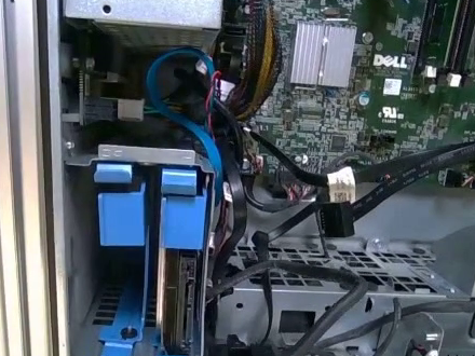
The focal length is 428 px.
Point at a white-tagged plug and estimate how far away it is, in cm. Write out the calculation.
Position in the image: (339, 187)
Edge pixels: (327, 184), (355, 184)
Span in pixels = 355 - 327 = 28 px
Real span ≈ 1.4 cm
Depth = focal length · real span / span in pixels = 428 · 1.4 / 28 = 21.4 cm
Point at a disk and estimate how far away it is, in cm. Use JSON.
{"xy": [178, 290], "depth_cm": 22.2}
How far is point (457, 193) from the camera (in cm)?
36.3
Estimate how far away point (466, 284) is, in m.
0.293
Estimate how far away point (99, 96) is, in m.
0.208
